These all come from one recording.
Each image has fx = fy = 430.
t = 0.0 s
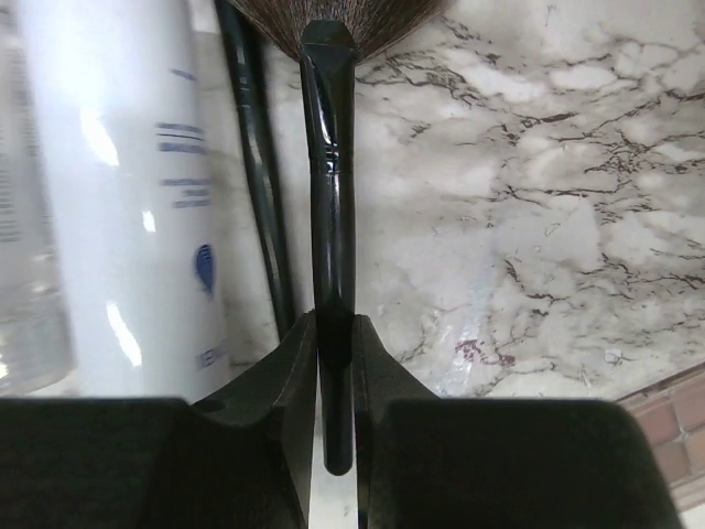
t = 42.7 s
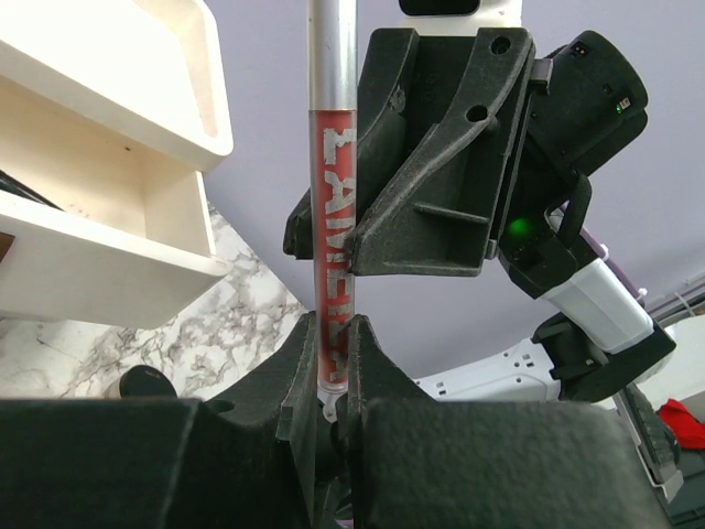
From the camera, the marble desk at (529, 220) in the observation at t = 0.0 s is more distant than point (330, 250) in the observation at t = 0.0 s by 3 cm.
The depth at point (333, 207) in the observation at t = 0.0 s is 13 cm.
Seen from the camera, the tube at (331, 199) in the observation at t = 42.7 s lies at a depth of 12 cm.
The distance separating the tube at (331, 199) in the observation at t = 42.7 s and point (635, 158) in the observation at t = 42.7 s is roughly 69 cm.
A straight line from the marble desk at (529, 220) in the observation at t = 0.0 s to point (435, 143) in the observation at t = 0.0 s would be 5 cm long.
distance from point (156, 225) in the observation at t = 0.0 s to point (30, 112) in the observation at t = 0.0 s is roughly 5 cm
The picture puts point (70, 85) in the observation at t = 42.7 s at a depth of 24 cm.
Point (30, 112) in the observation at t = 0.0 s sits 12 cm from the camera.
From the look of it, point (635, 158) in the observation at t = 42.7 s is 64 cm from the camera.
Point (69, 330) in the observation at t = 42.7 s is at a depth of 42 cm.
